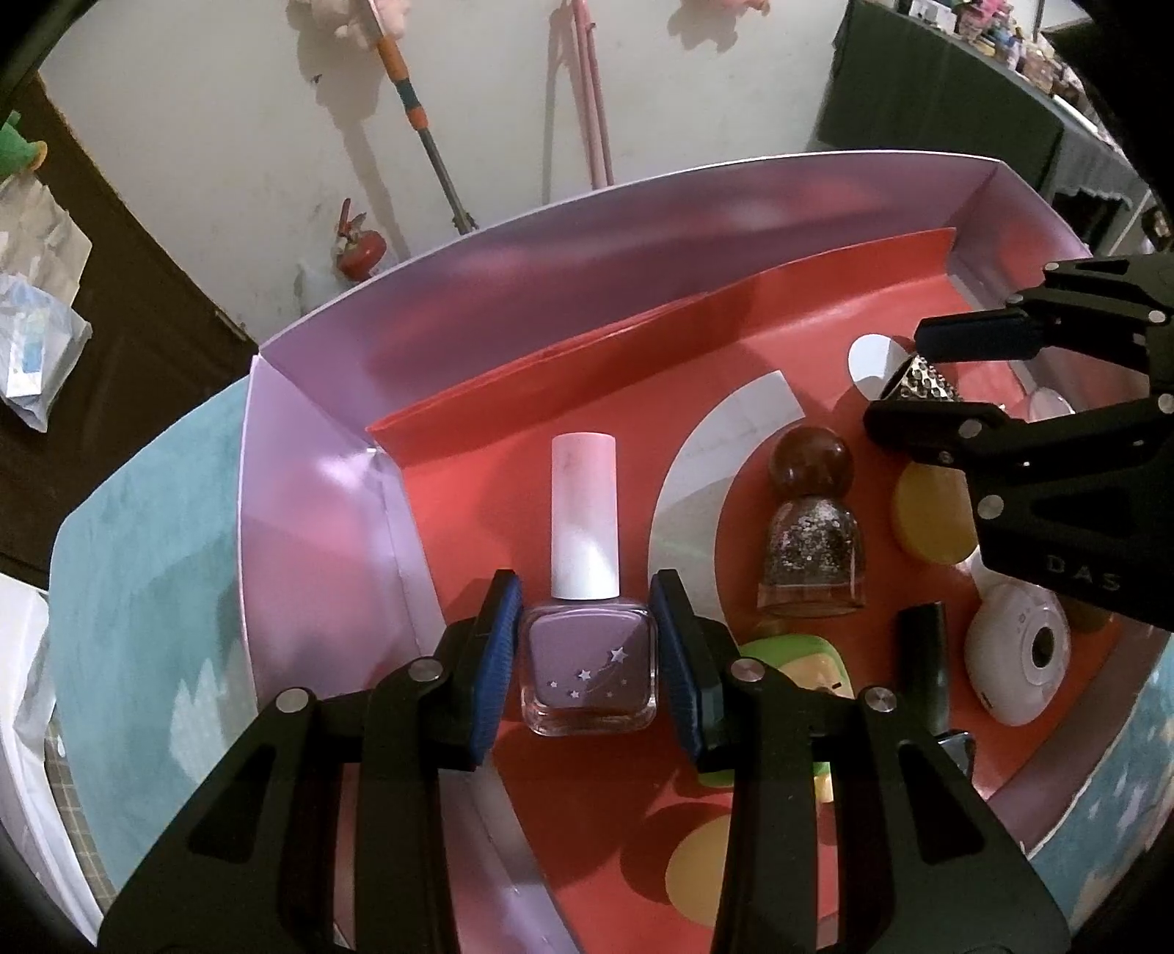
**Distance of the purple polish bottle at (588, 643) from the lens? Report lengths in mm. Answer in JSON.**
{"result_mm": 106}

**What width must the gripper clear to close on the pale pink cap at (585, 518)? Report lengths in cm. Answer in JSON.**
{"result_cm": 2}

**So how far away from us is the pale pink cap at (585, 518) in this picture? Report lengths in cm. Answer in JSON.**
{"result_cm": 12}

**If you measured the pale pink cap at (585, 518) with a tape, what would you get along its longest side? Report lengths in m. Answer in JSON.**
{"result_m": 0.05}

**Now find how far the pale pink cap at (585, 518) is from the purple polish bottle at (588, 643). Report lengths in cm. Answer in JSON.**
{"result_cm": 3}

